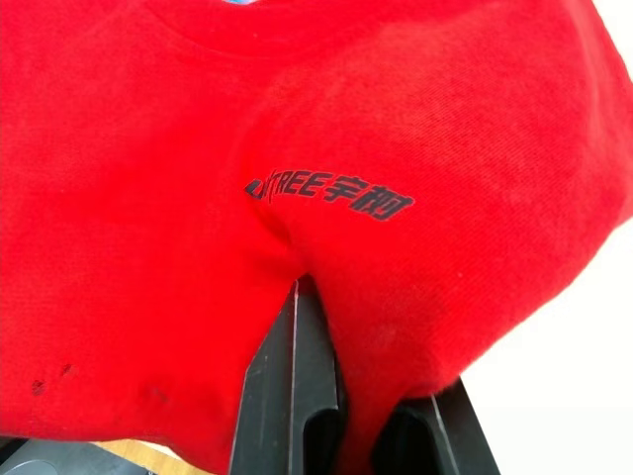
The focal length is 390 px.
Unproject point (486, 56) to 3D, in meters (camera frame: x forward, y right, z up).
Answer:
(0.081, 0.036, 0.038)

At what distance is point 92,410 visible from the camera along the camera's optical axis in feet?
0.365

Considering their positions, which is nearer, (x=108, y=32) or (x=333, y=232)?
(x=333, y=232)

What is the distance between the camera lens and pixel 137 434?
0.111 meters

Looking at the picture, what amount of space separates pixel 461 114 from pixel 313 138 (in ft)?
0.107

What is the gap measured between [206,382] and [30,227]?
87 millimetres

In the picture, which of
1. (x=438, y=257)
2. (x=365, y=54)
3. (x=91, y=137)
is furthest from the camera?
(x=91, y=137)

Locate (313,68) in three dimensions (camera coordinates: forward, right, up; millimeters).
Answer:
(117, -1, 50)

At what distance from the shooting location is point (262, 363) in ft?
0.207

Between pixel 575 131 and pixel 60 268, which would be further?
pixel 60 268

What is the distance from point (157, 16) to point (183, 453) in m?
0.152

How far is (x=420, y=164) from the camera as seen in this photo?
0.068 metres

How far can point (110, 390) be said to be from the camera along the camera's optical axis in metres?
0.112

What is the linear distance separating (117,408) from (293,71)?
11.4 cm

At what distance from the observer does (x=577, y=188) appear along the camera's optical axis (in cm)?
6.9

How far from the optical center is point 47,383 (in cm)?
11.5

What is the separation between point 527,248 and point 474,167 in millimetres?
16

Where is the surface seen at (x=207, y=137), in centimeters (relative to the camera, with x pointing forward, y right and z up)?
(13.3, -3.8, 3.4)

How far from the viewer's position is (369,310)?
6.1 centimetres

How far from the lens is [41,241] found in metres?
0.129

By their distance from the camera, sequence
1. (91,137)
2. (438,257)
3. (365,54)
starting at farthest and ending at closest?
(91,137)
(365,54)
(438,257)

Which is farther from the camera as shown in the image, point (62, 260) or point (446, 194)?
point (62, 260)
